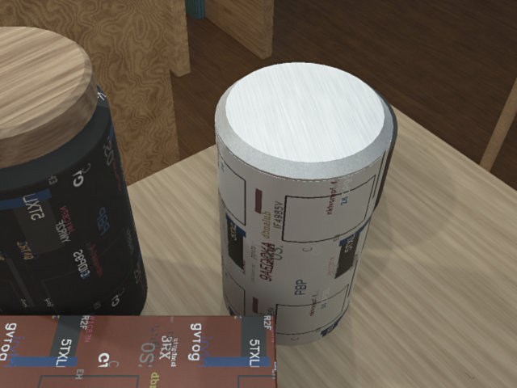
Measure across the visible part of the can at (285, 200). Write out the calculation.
True size ≈ 6.2 cm
Opposite edges: (218, 183), (369, 222)
Size in the image = √((369 - 218)² + (222 - 183)²) = 156 px
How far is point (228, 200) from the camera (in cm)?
21.5
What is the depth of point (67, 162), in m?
0.185
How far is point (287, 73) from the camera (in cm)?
21.8
